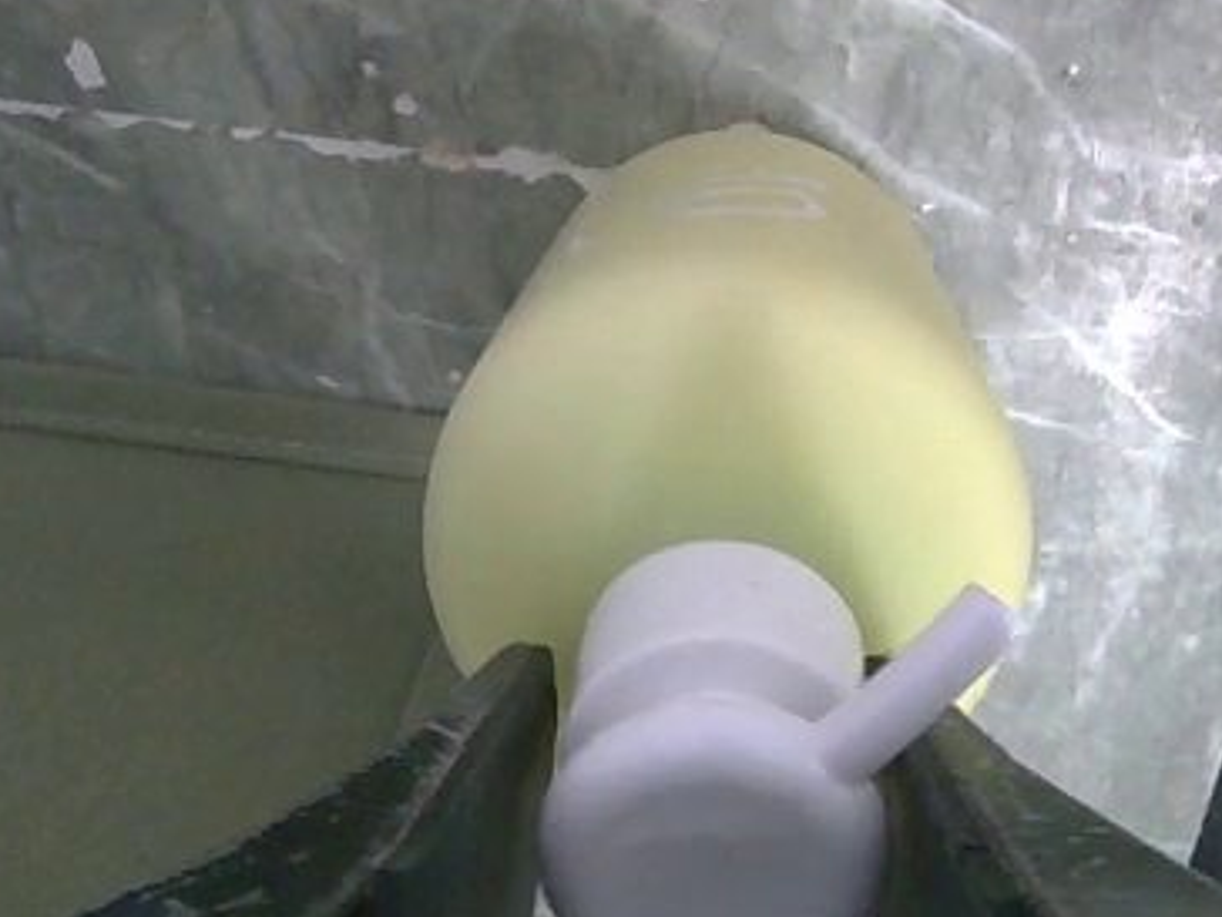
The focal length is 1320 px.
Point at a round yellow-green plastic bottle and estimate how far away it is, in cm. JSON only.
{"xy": [736, 357], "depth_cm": 14.6}
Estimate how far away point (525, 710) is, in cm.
12.6
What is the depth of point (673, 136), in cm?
24.9
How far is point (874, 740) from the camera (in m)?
0.114
